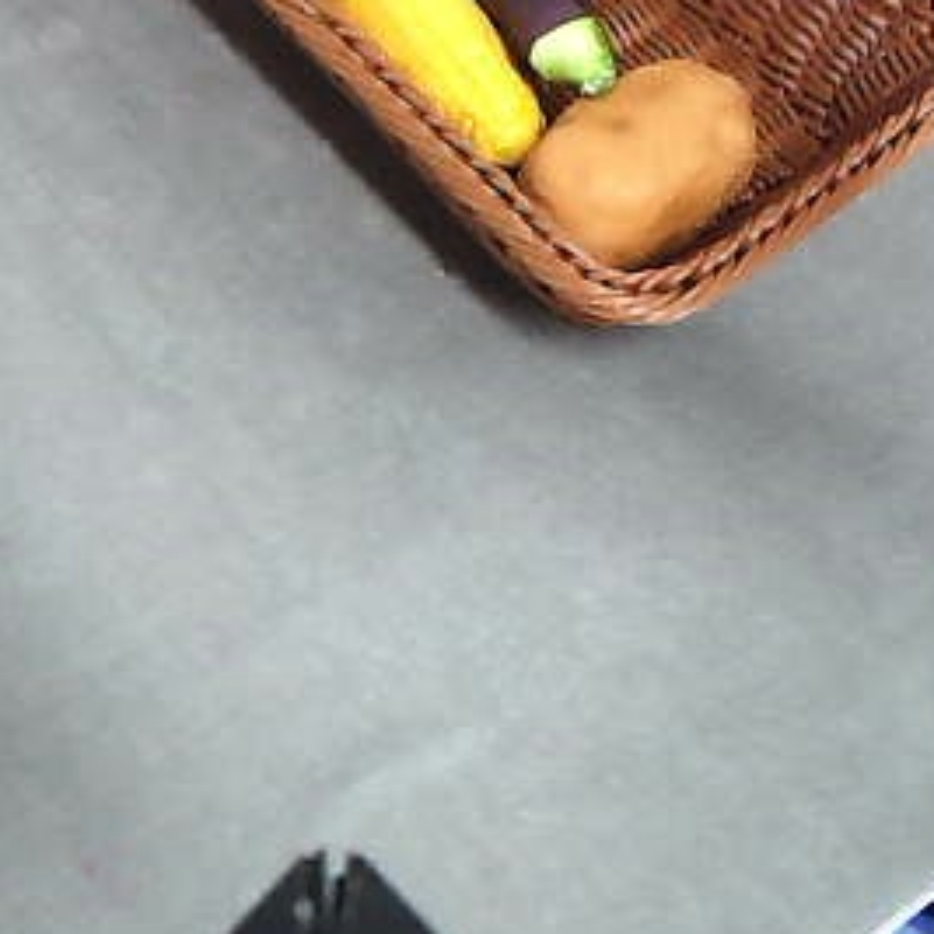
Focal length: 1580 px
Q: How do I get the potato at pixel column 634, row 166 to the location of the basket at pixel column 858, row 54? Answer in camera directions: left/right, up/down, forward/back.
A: Right by 79 millimeters; up by 44 millimeters; forward by 29 millimeters
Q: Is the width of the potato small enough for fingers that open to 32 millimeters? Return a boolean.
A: False
